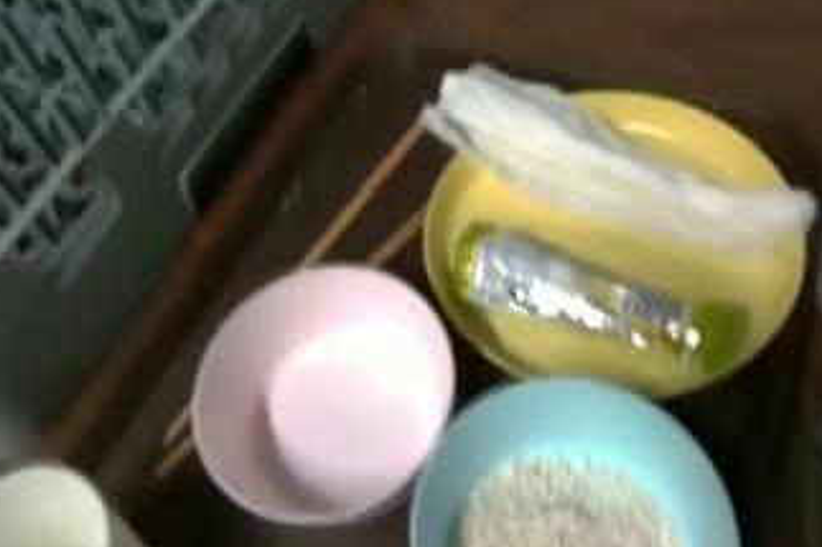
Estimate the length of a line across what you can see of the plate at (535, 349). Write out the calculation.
Real span: about 17.2 cm
Edges: (423, 249), (774, 334)
Span in pixels = sqrt((774 - 423)^2 + (334 - 249)^2) = 361 px
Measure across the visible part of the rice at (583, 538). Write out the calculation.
Real span: about 9.0 cm
Edges: (456, 538), (678, 538)
Span in pixels = 678 - 456 = 222 px
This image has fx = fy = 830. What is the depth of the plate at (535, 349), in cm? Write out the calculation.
Distance = focal length * real span / span in pixels = 830 * 17.2 / 361 = 39.5 cm
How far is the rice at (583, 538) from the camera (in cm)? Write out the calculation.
Distance = focal length * real span / span in pixels = 830 * 9.0 / 222 = 33.6 cm
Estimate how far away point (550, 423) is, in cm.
36.1
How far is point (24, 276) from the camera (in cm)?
40.2
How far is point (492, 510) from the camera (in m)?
0.35
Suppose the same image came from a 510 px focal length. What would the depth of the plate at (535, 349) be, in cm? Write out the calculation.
Distance = focal length * real span / span in pixels = 510 * 17.2 / 361 = 24.3 cm
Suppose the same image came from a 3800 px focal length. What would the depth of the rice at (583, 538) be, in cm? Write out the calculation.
Distance = focal length * real span / span in pixels = 3800 * 9.0 / 222 = 154.1 cm
